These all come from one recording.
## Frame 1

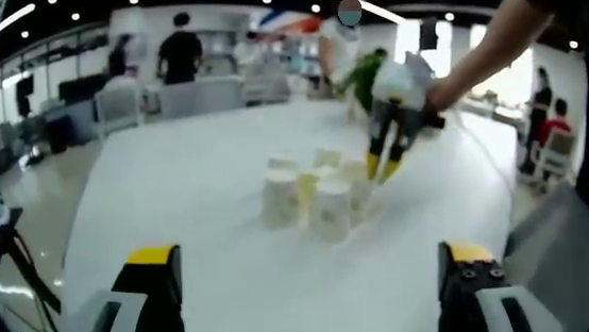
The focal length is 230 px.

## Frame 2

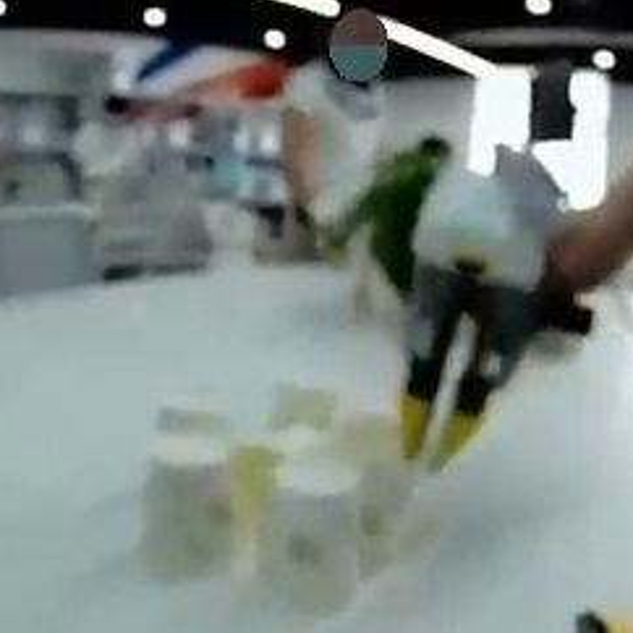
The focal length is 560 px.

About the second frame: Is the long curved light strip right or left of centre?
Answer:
right
